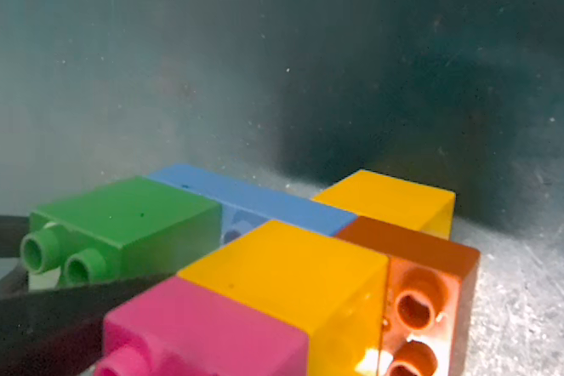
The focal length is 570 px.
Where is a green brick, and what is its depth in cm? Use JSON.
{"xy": [134, 228], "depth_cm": 14.2}
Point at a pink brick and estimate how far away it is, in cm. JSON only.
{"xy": [202, 359], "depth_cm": 9.0}
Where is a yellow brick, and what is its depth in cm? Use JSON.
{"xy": [287, 270], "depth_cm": 11.7}
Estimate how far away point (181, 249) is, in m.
0.148
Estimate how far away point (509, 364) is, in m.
0.173
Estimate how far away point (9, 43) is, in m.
0.288
